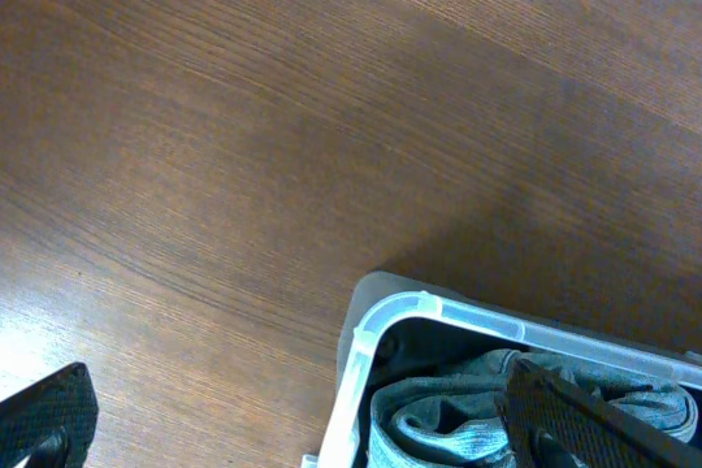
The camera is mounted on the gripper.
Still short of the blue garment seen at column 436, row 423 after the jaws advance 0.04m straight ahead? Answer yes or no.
Yes.
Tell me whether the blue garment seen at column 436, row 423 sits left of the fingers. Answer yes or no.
No.
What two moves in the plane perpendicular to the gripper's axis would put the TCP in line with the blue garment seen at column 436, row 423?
Right: 0.067m and down: 0.106m.
